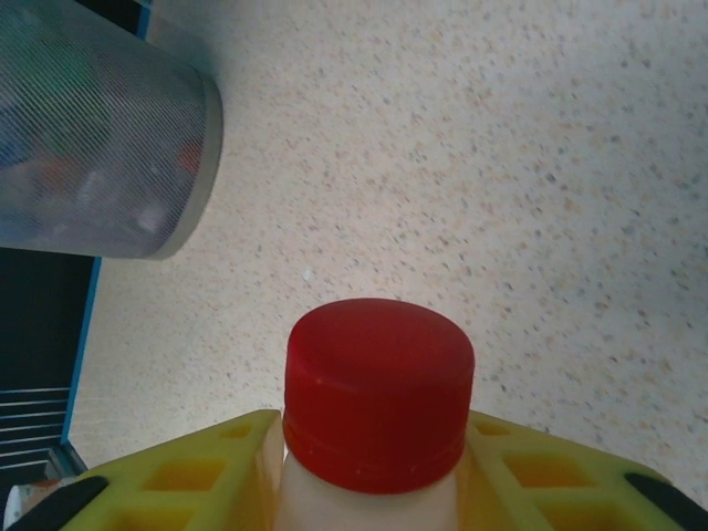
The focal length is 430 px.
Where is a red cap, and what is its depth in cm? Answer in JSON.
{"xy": [379, 370], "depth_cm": 5.9}
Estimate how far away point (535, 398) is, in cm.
18.4
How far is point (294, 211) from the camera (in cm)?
31.9
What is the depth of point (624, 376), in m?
0.163
